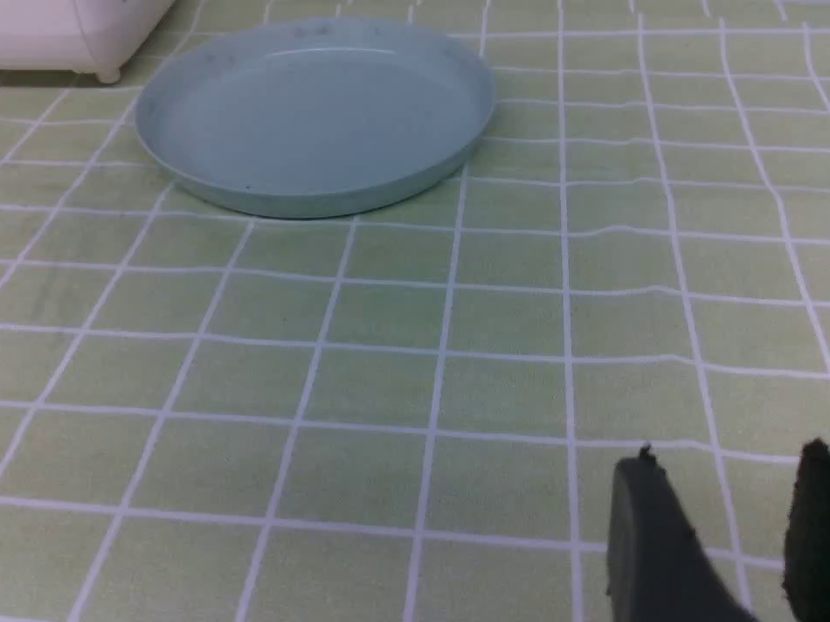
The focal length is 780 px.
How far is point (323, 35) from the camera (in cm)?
48.1
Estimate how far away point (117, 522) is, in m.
0.253
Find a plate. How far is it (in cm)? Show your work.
Position in the image: (314, 117)
Endpoints: (138, 133), (495, 103)
Size in pixels = √((495 − 138)² + (133 − 103)²) = 358 px
Real size ≈ 18.3 cm
Depth = focal length × real size / size in pixels = 780 × 18.3 / 358 = 39.9 cm
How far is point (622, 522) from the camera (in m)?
0.096
